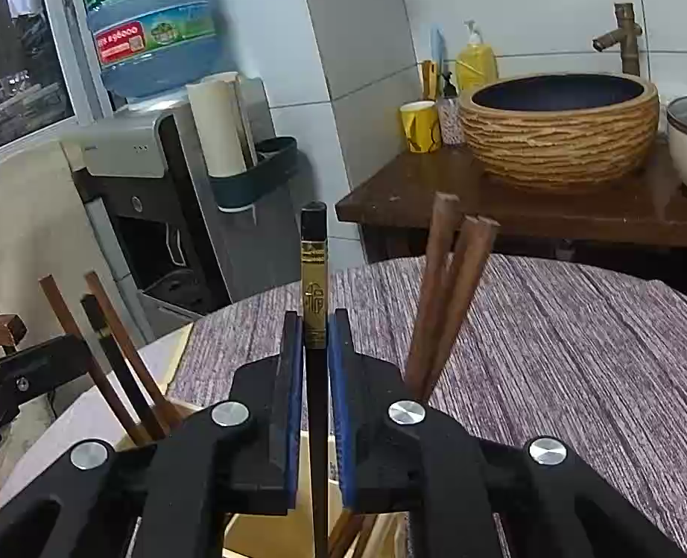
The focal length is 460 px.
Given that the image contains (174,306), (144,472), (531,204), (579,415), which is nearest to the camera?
(144,472)

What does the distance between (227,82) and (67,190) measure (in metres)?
0.489

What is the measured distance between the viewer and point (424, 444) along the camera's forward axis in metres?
0.077

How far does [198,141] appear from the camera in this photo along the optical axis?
0.756m

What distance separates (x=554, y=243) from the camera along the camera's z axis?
0.667m

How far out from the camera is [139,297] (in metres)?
1.054

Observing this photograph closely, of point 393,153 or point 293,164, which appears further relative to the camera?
point 393,153

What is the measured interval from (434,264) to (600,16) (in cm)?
98.3

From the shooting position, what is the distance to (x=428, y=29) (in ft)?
3.290

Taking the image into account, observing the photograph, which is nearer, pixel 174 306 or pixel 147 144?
pixel 147 144

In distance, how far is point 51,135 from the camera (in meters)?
0.855

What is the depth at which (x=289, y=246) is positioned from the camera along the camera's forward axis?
103.3 cm

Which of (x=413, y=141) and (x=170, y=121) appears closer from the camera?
(x=170, y=121)

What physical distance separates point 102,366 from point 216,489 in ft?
3.685

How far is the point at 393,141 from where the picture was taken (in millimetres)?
1010

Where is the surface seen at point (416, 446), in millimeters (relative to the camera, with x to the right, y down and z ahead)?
(13, 30, 78)

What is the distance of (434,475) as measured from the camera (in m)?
0.070

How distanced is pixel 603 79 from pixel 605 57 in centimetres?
12.5

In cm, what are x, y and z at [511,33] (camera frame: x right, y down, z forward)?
(40.3, -55.2, 90.2)

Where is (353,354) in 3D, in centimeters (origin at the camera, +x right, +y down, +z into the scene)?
(0.2, 1.7, 10.3)

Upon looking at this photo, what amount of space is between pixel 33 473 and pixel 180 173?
548mm

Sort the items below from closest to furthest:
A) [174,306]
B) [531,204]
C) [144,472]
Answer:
[144,472]
[531,204]
[174,306]

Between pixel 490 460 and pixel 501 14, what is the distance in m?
1.082
